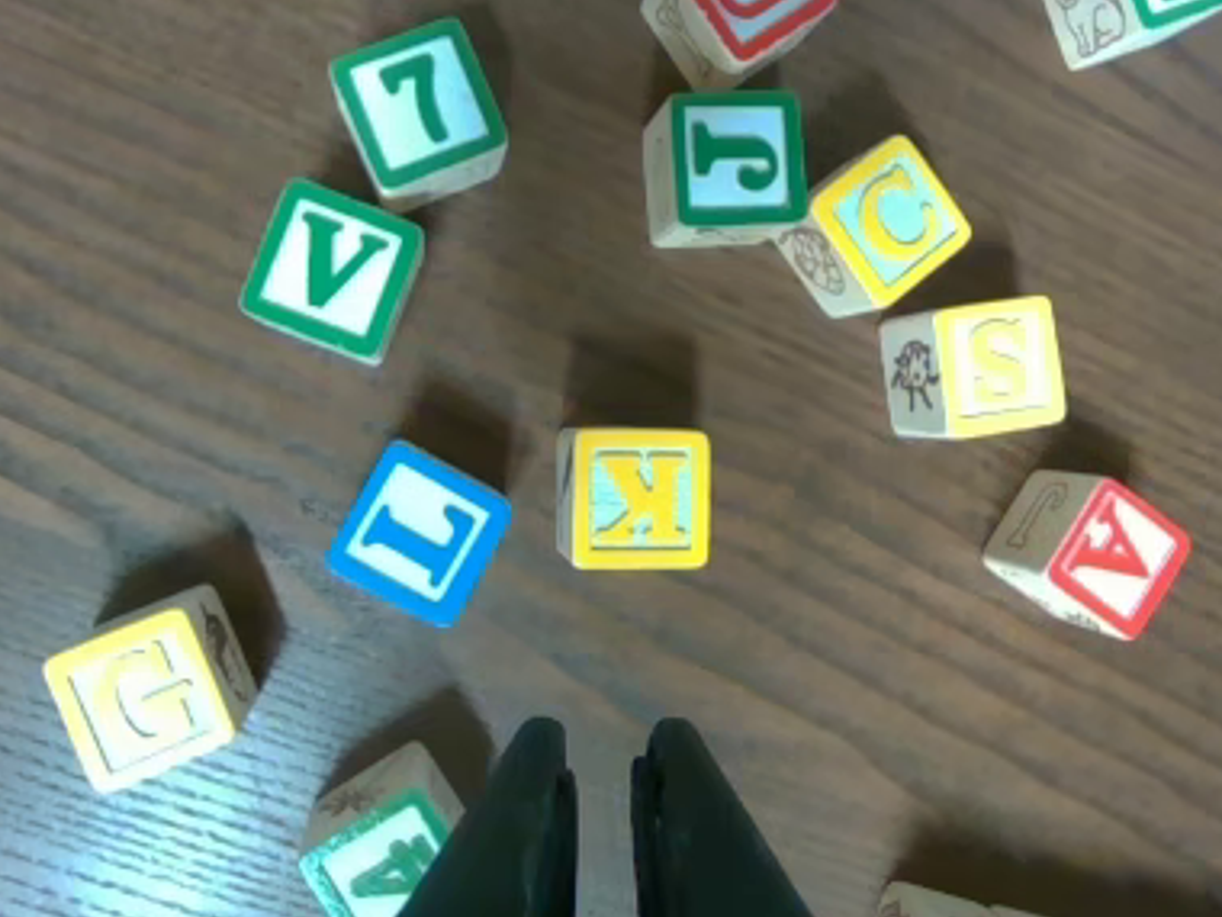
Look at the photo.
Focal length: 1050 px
Operator: Someone directly behind the camera, looking where it looks, wants to face the block located at (149,686). Should they turn left or right? Answer in JSON.
Robot: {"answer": "left"}
Operator: If the picture were reflected across its vertical centre line, is the block located at (149,686) then to the right or left of the yellow cube located at (635,471)? Answer in JSON.
Robot: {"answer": "right"}
Operator: If an outpainting tool extended the scene outward past the yellow cube located at (635,471), away from the green-framed cube located at (342,249), which border would grow, right or left? Answer in JSON.
Robot: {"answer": "right"}
Operator: If this photo were printed and then turned round through a half circle, which side would the green-framed cube located at (342,249) be on, right or left? Answer in JSON.
Robot: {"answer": "right"}
